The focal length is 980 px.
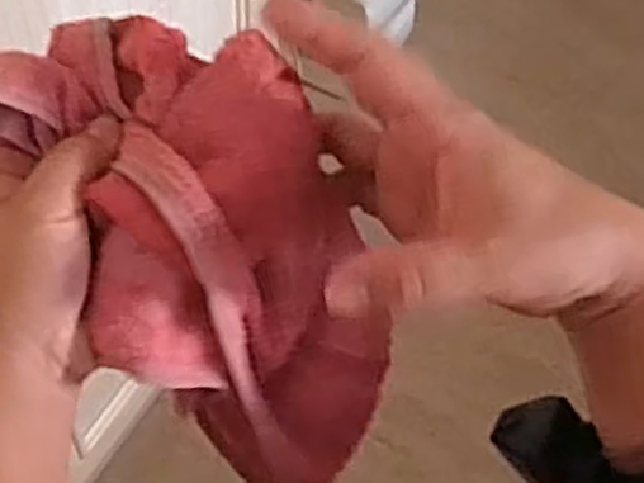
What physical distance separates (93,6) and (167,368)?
29.7cm

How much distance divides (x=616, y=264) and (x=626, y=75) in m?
1.011

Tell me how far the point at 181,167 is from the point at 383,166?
8.4cm

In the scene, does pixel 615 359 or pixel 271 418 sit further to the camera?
pixel 271 418

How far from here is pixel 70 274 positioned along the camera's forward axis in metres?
0.368

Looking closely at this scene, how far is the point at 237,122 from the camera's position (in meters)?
0.374

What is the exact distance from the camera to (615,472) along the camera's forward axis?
1.304 ft

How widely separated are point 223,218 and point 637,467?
0.600 ft

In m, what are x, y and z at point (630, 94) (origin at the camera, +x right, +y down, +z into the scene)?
(0.388, -0.187, 1.286)

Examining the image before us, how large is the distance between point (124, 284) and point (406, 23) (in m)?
0.954

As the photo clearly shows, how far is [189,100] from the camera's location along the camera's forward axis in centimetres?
37.5

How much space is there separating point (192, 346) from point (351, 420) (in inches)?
4.06

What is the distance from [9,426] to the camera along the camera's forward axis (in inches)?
14.27

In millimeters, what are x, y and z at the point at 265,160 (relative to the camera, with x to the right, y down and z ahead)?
(-22, -31, 373)

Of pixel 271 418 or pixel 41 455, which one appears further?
pixel 271 418

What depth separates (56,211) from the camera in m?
0.364

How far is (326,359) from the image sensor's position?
427 millimetres

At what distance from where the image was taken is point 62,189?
369 mm

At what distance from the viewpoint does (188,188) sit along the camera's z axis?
1.204ft

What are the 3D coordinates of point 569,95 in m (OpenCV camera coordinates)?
(0.321, -0.191, 1.318)
